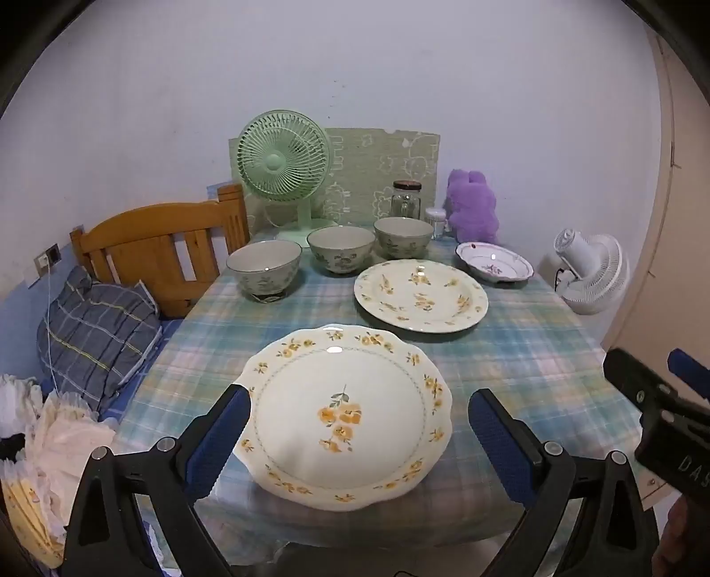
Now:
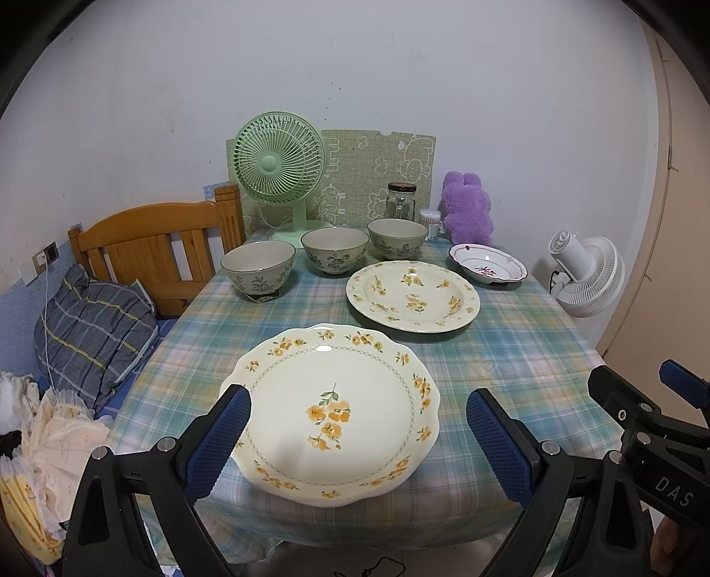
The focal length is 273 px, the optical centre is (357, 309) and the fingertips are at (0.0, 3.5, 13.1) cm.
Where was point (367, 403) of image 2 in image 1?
[378, 404]
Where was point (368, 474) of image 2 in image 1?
[382, 477]
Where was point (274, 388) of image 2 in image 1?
[283, 390]
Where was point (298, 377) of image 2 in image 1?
[308, 378]
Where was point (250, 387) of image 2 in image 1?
[258, 389]
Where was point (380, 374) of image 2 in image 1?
[391, 375]
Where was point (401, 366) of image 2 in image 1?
[412, 367]
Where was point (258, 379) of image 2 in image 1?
[267, 381]
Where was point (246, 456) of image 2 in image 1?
[256, 460]
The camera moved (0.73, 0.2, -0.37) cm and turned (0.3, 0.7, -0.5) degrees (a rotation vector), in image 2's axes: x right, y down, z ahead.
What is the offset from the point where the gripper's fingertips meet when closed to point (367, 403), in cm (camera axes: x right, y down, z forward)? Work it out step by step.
Same point in image 1: (378, 404)
Lens distortion: small
With the camera's turn undone = (378, 404) rotated by (-0.3, -0.7, 0.5) degrees = (374, 406)
Disparity in x = 374 - 367 = 7 px, too small to triangulate
Depth by eye: about 27.3 cm
Right of the camera: about 1.0 cm
Down from the camera: about 9.7 cm
Offset = (right, down, depth) - fingertips = (1.0, 9.7, 27.3) - (0.0, 3.5, 13.1) = (1.0, 6.2, 14.2) cm
If I closed now, would that point be between the fingertips? no
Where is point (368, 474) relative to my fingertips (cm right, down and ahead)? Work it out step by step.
Same point in image 1: (382, 477)
Lens distortion: too large to triangulate
Depth by eye: about 20.0 cm
Right of the camera: about 0.9 cm
Down from the camera: about 13.9 cm
Offset = (right, down, depth) - fingertips = (0.9, 13.9, 20.0) - (0.0, 3.5, 13.1) = (0.9, 10.4, 6.9) cm
If I closed now, would that point be between the fingertips? no
